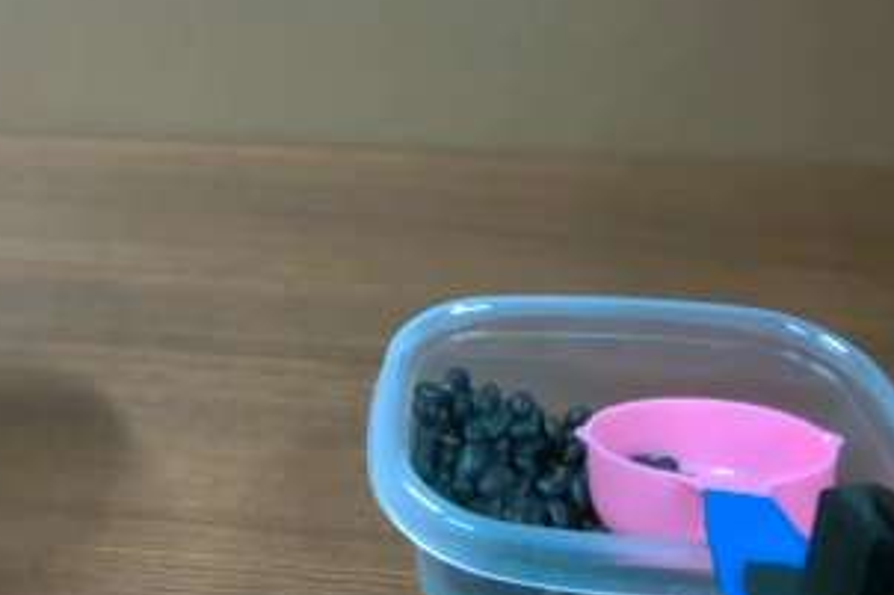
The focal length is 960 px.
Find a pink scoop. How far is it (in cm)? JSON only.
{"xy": [750, 448], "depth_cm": 31.5}
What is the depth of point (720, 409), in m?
0.324
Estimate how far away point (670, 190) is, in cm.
58.7
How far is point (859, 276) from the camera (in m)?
0.500
